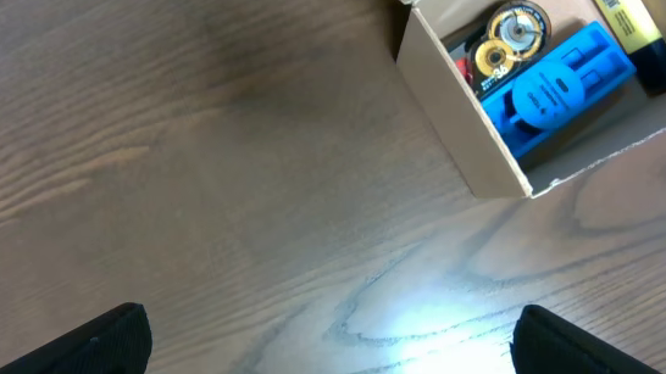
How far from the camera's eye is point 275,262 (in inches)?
13.11

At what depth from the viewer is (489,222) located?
1.072ft

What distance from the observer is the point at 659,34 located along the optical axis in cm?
30.7

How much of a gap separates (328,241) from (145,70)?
0.22 meters

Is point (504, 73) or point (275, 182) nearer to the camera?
point (504, 73)

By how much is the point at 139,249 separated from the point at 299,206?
14.4 cm

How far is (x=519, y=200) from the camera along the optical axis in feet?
1.07

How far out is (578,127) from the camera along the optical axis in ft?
1.07

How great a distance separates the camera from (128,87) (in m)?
0.35

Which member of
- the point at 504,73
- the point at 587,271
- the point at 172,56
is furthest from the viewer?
the point at 172,56

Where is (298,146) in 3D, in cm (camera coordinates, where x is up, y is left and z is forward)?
(3.4, 3.0, 33.7)

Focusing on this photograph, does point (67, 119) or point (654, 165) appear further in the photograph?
point (67, 119)

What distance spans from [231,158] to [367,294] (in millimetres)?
162

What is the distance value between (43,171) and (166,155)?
4.51 inches

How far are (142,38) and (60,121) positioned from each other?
0.343 ft

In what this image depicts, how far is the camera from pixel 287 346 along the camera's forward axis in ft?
1.08

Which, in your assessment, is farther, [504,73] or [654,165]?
[654,165]

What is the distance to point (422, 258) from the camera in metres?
0.33

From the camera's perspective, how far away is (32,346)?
1.111 ft

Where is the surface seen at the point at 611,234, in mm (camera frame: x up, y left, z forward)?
(-39, -226, 322)

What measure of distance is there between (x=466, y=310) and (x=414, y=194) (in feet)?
0.34

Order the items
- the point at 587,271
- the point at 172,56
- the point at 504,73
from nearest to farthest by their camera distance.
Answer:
1. the point at 504,73
2. the point at 587,271
3. the point at 172,56

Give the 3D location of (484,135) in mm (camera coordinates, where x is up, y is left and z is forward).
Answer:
(30, -90, 236)
